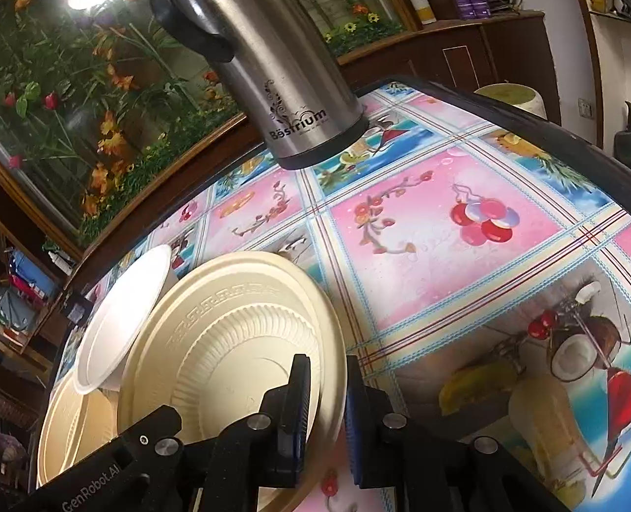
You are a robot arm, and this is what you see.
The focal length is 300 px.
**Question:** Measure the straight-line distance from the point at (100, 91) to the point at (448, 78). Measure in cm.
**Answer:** 138.8 cm.

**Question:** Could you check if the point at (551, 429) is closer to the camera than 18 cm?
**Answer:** Yes.

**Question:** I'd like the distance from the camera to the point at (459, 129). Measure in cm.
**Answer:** 24.6 cm.

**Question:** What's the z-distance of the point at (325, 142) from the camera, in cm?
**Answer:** 31.3 cm.

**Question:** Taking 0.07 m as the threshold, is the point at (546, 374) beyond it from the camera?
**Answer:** Yes.

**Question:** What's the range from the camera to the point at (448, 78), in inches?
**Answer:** 39.1 in.

